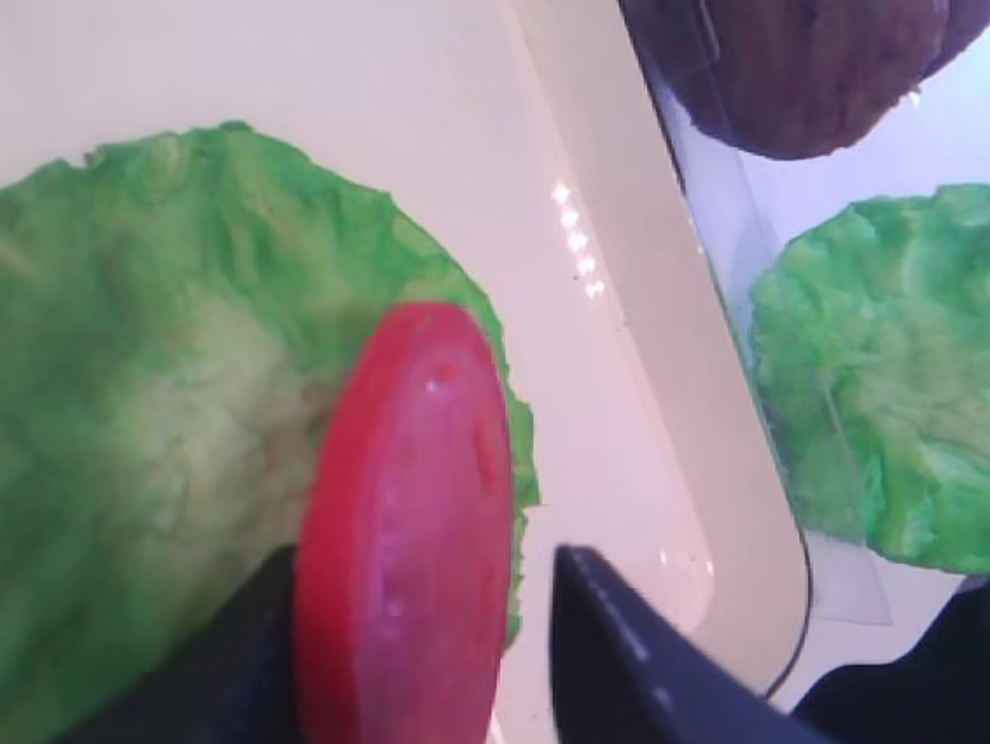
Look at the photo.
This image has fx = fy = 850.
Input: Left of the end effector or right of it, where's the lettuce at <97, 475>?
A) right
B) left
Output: B
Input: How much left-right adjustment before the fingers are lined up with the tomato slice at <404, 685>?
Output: left 0.5 centimetres
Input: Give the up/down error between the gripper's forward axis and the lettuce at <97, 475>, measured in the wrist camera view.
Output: up 1.0 centimetres
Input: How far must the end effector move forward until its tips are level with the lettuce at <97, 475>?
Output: 1.4 centimetres
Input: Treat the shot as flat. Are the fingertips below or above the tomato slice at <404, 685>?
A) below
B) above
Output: B
